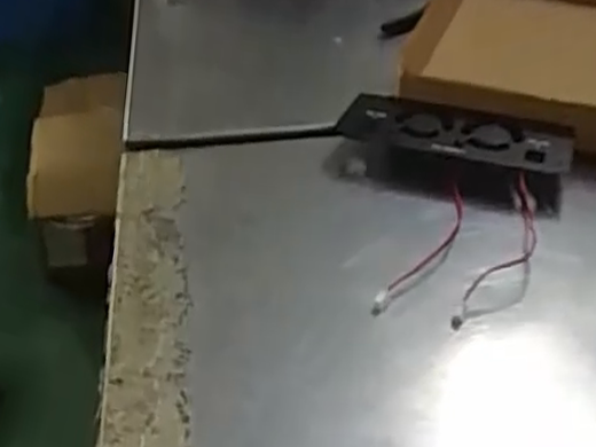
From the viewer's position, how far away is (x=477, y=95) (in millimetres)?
537

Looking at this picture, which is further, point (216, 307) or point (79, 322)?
point (79, 322)

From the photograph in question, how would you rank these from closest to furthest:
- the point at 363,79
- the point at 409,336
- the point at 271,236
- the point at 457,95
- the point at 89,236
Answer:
the point at 409,336, the point at 271,236, the point at 457,95, the point at 363,79, the point at 89,236

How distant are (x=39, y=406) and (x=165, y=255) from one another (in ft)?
3.190

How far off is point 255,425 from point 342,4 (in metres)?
0.484

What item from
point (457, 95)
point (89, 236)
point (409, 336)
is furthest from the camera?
point (89, 236)

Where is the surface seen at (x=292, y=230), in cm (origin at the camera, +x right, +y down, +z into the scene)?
(-0.3, 0.4, 49.3)

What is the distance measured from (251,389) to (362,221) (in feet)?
0.488

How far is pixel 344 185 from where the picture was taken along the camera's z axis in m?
0.522

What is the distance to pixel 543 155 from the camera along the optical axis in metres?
0.507

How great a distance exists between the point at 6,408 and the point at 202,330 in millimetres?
1053

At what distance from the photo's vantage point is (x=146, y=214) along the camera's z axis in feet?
1.618

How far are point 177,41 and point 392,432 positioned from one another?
58.8 cm

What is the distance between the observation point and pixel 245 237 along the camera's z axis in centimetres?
48.8

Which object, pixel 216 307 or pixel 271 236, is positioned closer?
pixel 216 307

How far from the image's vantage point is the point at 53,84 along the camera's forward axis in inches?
77.67

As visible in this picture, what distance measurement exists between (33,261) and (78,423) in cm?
48.5

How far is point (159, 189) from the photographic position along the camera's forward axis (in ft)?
1.708

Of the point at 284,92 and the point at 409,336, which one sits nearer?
the point at 409,336

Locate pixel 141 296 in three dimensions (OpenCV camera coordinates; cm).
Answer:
(-8.2, 3.8, 44.0)

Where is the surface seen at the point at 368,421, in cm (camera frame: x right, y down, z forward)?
(3.1, 8.7, 37.2)

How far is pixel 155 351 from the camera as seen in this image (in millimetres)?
406

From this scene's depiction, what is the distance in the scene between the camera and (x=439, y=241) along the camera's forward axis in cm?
47.3
